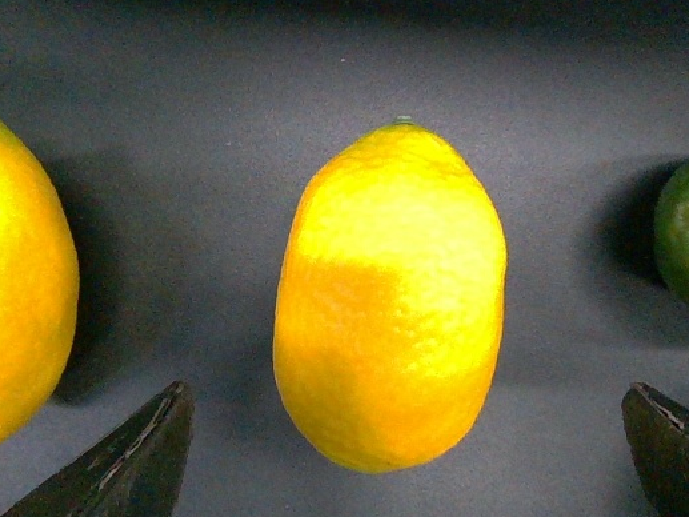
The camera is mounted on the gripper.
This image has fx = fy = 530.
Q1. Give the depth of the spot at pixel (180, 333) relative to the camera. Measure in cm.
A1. 18.2 cm

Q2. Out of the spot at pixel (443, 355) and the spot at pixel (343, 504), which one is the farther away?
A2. the spot at pixel (343, 504)

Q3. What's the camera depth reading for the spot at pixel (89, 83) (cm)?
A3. 18.5 cm

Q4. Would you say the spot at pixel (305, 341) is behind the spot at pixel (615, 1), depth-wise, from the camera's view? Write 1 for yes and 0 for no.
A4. 0

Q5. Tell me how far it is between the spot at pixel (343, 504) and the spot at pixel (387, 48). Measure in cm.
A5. 16.0 cm

